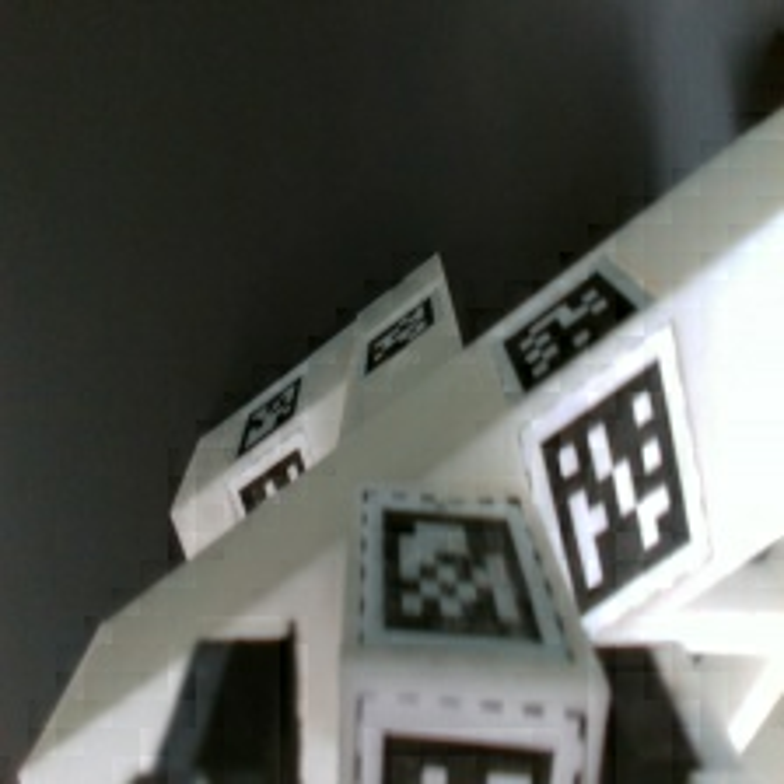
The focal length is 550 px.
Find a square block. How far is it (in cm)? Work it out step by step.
Location: (463, 659)
Endpoints: (344, 635), (579, 635)
Span in the image = 579 − 344 = 235 px
Physical span ≈ 2.7 cm
Depth = focal length × physical span ÷ span in the image = 550 × 2.7 ÷ 235 = 6.3 cm
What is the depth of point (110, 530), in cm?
19.9
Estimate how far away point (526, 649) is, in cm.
6.4
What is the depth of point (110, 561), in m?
0.20
